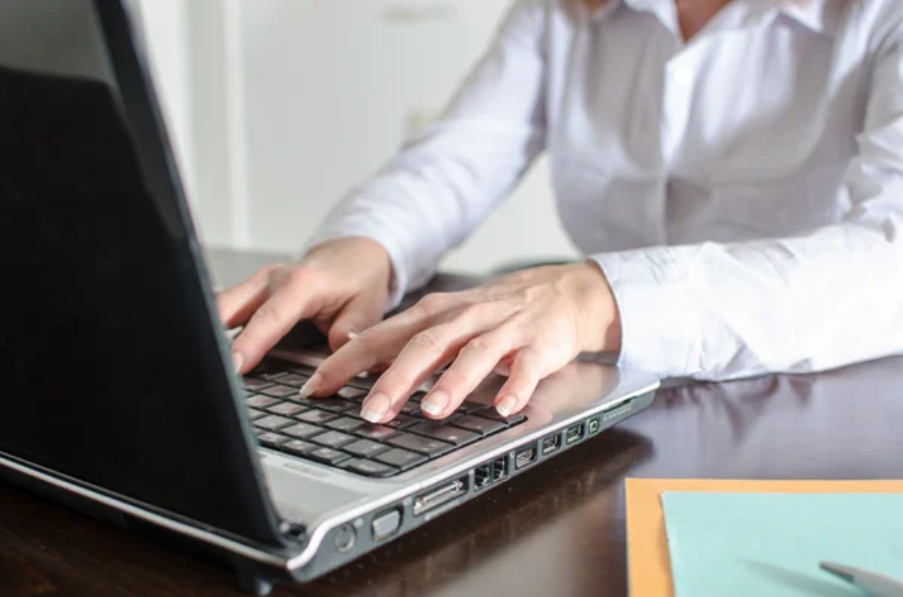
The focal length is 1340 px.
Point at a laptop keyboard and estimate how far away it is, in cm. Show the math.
Pixel: (355, 435)
Edge pixels: (250, 411), (524, 420)
Span in the image = sqrt((524 - 250)**2 + (420 - 411)**2) = 274 px
Physical span ~ 18.6 cm
Distance = focal length * physical span / span in the image = 1340 * 18.6 / 274 = 91.0 cm
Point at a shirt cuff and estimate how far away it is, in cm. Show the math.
Pixel: (653, 310)
Edge pixels: (634, 251), (674, 376)
Span in the image = sqrt((674 - 634)**2 + (376 - 251)**2) = 131 px
Physical span ~ 11.2 cm
Distance = focal length * physical span / span in the image = 1340 * 11.2 / 131 = 114.6 cm
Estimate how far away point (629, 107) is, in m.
1.642
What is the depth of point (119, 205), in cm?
69.7
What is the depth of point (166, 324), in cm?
71.3
